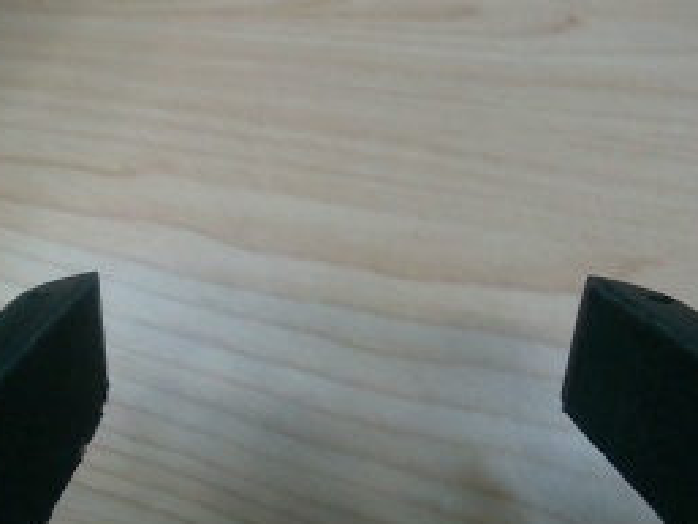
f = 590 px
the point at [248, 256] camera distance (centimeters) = 14.8
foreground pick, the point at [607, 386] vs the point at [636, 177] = point at [607, 386]
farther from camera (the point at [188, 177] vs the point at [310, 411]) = point at [188, 177]
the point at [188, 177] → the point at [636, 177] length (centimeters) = 12.0
